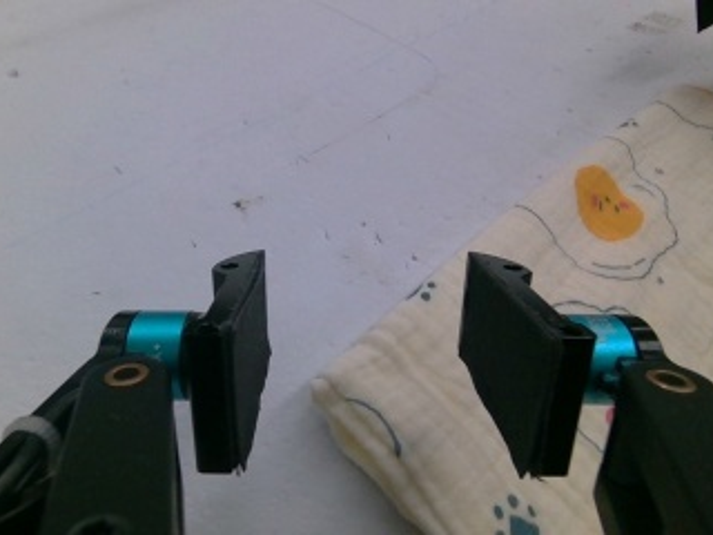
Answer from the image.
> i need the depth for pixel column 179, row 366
approx. 7.4 centimeters
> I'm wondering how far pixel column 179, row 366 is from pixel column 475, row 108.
approx. 23.9 centimeters
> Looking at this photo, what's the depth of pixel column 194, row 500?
approx. 12.6 centimeters
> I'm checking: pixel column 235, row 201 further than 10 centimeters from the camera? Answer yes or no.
yes
